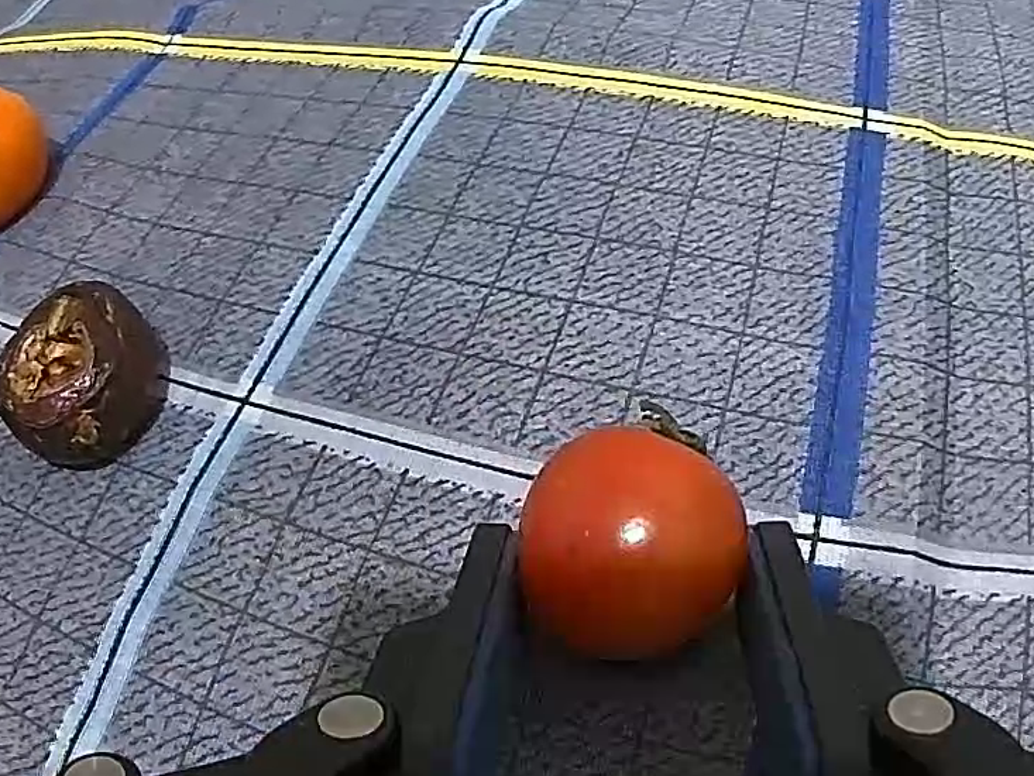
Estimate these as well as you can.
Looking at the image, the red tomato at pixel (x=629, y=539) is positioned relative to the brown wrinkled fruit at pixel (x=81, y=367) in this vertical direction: down.
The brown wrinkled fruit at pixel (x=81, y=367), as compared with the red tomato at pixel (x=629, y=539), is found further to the left in the image.
